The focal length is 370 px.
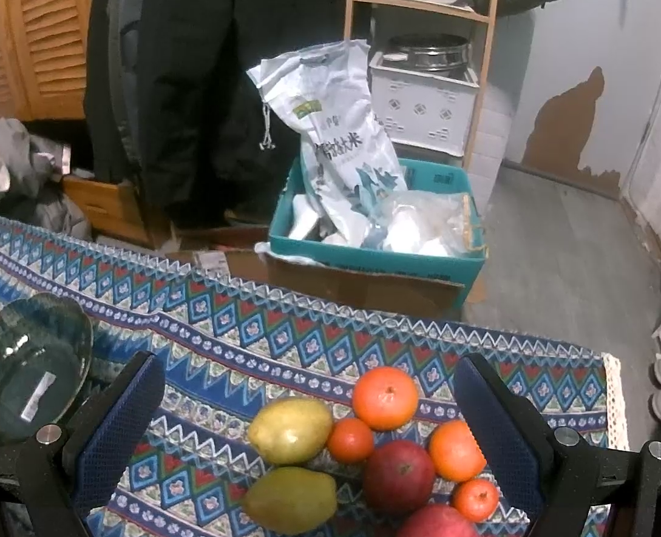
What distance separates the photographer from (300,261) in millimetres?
595

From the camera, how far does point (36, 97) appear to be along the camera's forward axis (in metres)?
0.72

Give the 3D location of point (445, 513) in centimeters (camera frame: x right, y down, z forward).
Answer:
(9.8, 20.4, 25.3)

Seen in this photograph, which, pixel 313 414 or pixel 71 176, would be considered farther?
pixel 71 176

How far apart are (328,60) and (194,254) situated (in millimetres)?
511

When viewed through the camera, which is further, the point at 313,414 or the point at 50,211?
the point at 50,211

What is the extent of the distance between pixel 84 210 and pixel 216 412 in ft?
3.14

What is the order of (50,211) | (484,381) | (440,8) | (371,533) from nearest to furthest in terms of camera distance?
(484,381), (371,533), (440,8), (50,211)

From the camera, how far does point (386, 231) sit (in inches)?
24.17

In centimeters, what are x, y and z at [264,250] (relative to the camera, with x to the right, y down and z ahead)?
(-10.8, -3.0, 61.2)

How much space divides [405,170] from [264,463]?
61.1cm

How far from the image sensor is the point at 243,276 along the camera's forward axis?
0.85 m

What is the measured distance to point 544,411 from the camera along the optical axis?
14.61 inches

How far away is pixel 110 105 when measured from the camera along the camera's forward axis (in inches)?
24.15

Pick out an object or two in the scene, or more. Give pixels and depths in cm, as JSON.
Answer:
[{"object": "wooden shelf", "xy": [423, 5], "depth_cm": 58.8}]

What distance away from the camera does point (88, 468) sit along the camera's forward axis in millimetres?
62

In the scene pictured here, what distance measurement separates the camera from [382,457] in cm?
30.6

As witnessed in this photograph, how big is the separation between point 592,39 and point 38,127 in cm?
204.6
